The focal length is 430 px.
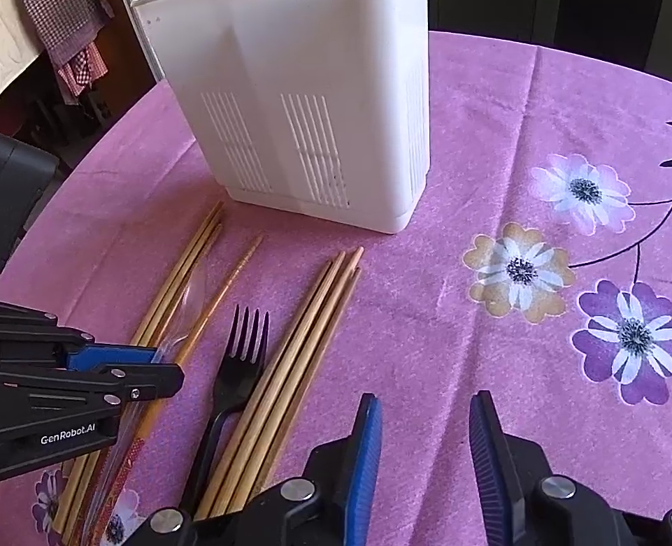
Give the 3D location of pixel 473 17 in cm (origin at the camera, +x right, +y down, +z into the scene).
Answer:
(51.1, -107.9, 150.0)

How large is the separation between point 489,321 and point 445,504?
93 mm

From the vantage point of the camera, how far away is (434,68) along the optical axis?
1.170 feet

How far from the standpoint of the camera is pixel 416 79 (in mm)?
185

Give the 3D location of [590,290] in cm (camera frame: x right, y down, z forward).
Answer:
(13.6, 0.8, 20.4)

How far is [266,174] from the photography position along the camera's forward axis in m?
0.250

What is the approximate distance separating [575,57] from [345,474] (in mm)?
440

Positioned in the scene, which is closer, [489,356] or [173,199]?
[489,356]

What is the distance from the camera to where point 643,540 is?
5.5cm

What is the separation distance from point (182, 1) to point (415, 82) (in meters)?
0.117

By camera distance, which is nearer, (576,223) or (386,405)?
(386,405)

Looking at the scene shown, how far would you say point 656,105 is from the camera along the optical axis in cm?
28.9

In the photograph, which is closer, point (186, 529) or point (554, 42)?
point (186, 529)

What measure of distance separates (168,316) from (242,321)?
51 millimetres

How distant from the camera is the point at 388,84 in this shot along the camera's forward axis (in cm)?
16.6

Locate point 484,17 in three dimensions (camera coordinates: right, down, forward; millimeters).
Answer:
(559, -1082, 1488)

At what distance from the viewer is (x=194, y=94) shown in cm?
21.3

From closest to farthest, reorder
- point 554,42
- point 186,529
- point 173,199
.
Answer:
point 186,529, point 173,199, point 554,42

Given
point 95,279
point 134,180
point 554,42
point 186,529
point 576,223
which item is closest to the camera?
point 186,529

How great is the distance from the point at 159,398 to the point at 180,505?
5.5 cm

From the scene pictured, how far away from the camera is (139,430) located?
0.212 meters

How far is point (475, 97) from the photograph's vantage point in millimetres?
320

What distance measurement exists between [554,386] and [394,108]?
148 mm
